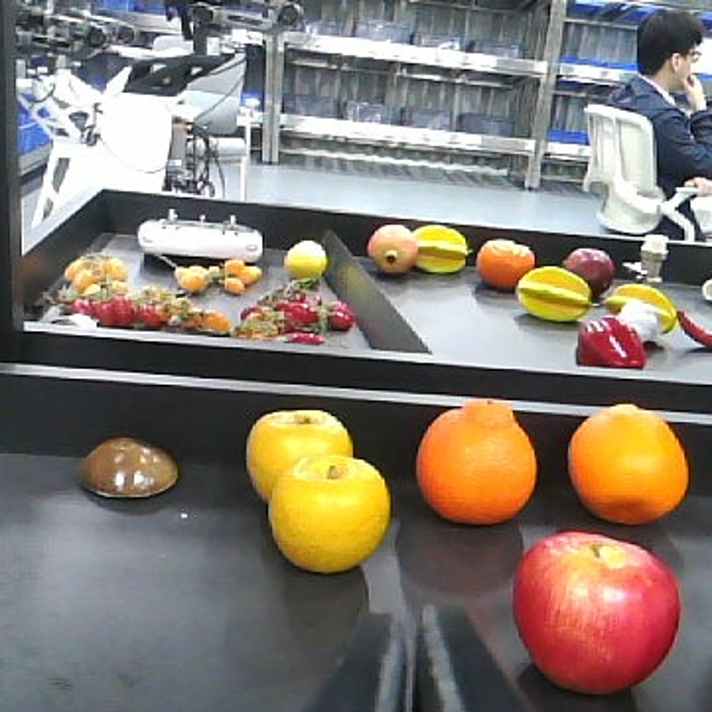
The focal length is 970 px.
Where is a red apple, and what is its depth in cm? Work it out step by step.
Position in the image: (594, 596)
Endpoints: (513, 600), (676, 628)
Span in the image = sqrt((676 - 513)**2 + (628 - 600)**2) = 165 px
Actual span ~ 9.5 cm
Distance from the camera = focal length * actual span / span in the image = 970 * 9.5 / 165 = 55.8 cm
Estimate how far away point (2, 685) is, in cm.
52.5
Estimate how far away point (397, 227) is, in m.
1.495
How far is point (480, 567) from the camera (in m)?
0.716
